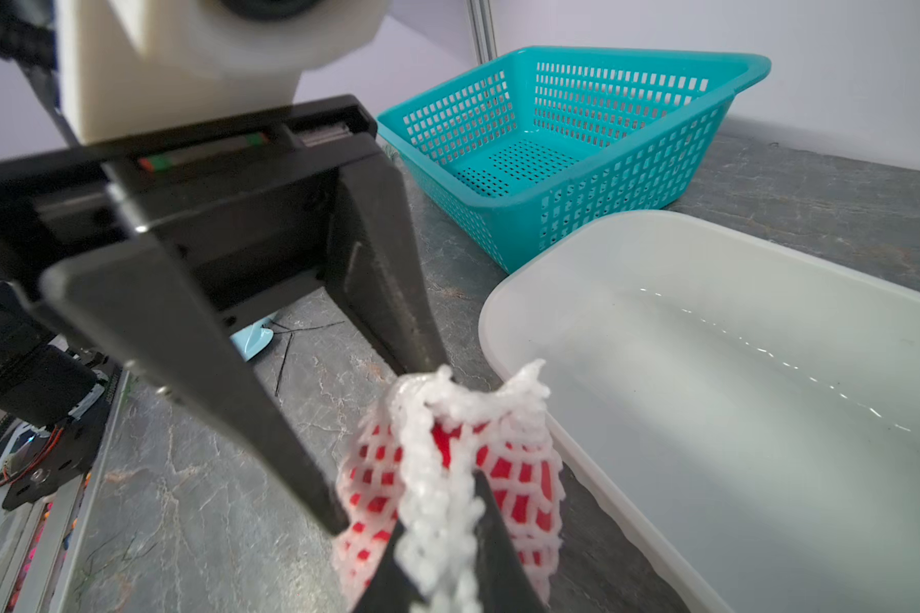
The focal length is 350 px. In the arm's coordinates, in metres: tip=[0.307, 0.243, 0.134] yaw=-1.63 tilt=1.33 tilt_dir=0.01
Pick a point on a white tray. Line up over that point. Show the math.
White tray: at (738, 374)
Spot straight below the gripper: (513, 596)
Error right in the image ≈ 0.148 m
Error up in the image ≈ 0.090 m
Image right, in the arm's axes = (cos(yaw), sin(yaw)) = (cos(-1.63), sin(-1.63)) = (-0.059, -0.998)
Image up, in the arm's axes = (-sin(yaw), cos(yaw)) = (0.998, -0.059)
Move = error right · image right + error up · image up = 0.148 · (-0.059, -0.998) + 0.090 · (0.998, -0.059) = (0.081, -0.153) m
New position = tip + move = (0.307, 0.243) + (0.081, -0.153) = (0.388, 0.090) m
Length of the move = √(0.081² + (-0.153)²) = 0.173 m
Already lined up (within 0.02 m)? 0.173 ≥ 0.02, so no
